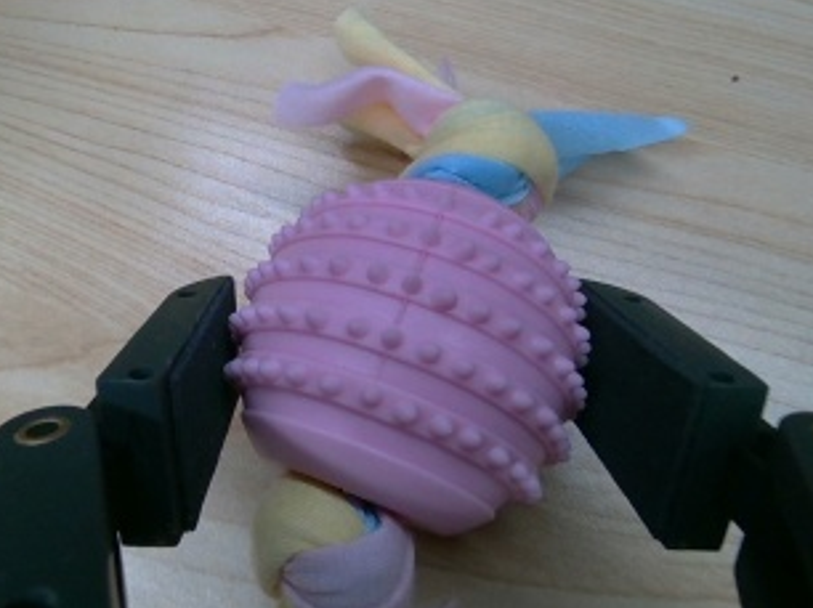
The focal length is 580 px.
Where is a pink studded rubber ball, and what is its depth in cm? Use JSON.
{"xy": [405, 367], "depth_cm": 6.7}
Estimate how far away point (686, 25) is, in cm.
15.4
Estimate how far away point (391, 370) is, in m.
0.07
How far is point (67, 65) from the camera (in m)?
0.17
